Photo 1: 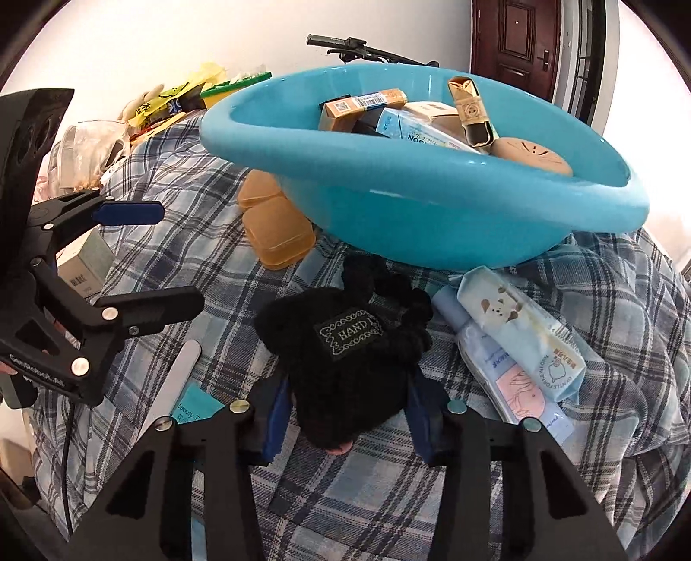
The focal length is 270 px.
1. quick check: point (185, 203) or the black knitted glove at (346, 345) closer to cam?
the black knitted glove at (346, 345)
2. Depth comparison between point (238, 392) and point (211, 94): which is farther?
point (211, 94)
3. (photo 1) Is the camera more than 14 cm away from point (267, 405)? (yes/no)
no
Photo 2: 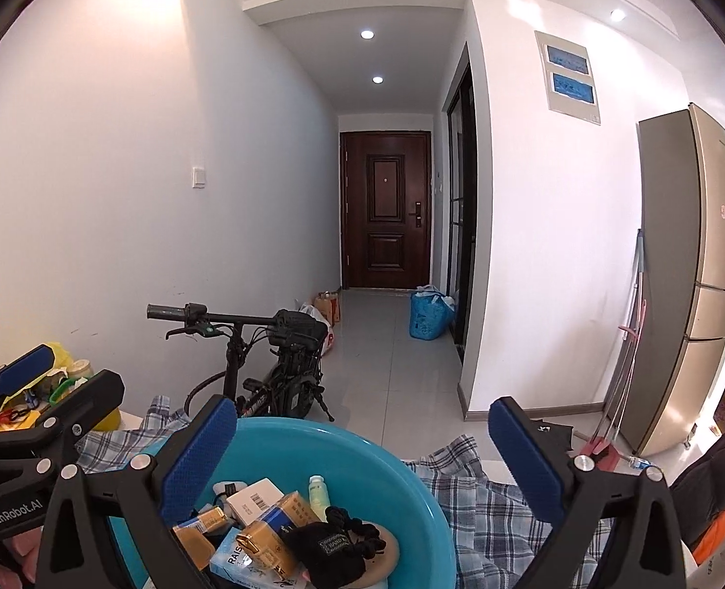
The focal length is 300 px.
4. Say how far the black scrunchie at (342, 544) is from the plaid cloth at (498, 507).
21.0 cm
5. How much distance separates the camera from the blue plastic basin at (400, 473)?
25.9 cm
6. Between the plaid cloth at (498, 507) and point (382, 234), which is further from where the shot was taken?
point (382, 234)
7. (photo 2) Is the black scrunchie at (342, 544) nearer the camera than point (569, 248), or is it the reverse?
the black scrunchie at (342, 544)
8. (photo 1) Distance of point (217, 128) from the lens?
10.0 cm
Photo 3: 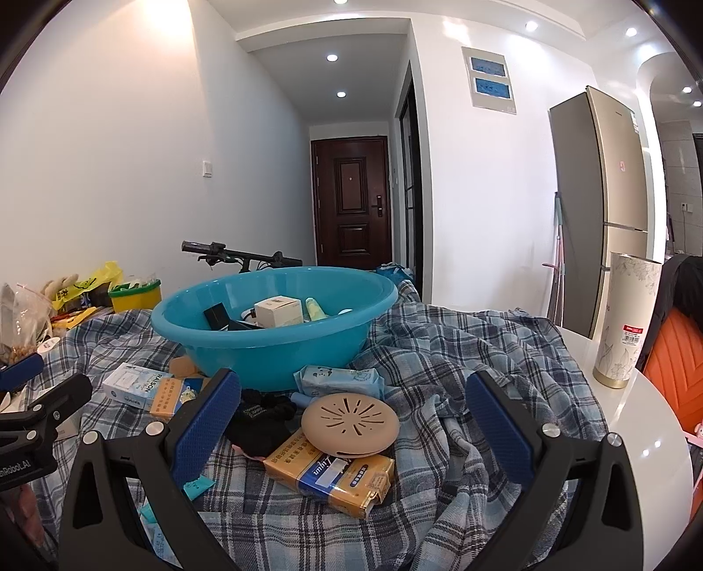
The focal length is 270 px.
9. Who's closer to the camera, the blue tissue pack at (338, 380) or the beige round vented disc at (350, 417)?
the beige round vented disc
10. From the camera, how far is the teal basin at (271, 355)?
24.1 cm
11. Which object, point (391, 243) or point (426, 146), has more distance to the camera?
point (391, 243)
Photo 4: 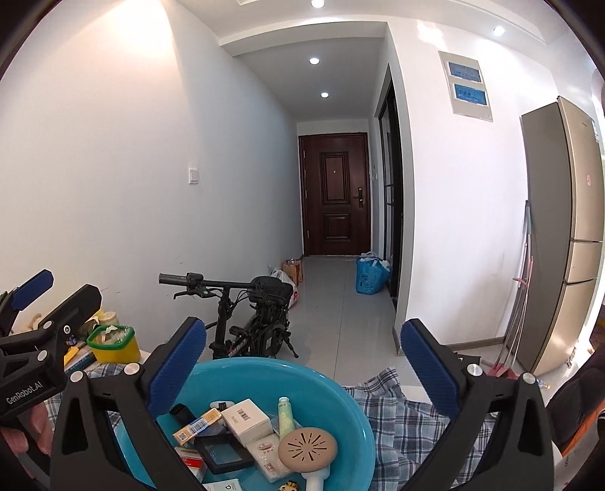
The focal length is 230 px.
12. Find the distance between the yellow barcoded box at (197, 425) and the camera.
24.1 cm
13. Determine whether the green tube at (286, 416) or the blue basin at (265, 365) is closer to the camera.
the green tube
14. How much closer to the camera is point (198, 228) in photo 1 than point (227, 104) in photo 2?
98.8 cm
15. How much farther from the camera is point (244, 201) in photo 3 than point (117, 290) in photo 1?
161.2 cm
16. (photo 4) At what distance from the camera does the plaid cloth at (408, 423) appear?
28.2 cm
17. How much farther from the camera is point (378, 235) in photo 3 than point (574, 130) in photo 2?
316.8 cm
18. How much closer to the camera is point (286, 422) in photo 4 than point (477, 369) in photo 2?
113.7 cm
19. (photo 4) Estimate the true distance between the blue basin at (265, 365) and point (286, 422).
11.0 cm
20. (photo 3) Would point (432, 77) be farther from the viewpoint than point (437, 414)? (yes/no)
yes
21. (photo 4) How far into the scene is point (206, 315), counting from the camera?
136.6 cm
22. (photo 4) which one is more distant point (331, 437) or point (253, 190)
point (253, 190)
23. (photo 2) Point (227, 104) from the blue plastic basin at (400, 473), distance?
164.7 cm
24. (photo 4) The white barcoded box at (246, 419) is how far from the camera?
27.8 cm
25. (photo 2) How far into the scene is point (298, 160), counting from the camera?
229.2 cm
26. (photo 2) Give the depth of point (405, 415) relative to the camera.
159.5 cm
